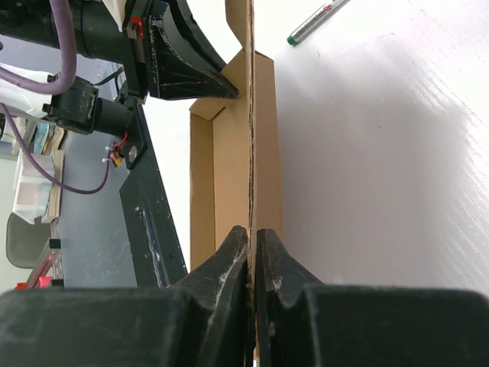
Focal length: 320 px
jaw tips to the pen at (308, 26) forward along the approach axis: 10 inches
fingertip plane to the paper box at (231, 130): 8 inches
the pen at (308, 26) lateral position vs fingertips: Right by 2 inches
lateral correction for the paper box at (231, 130): Left
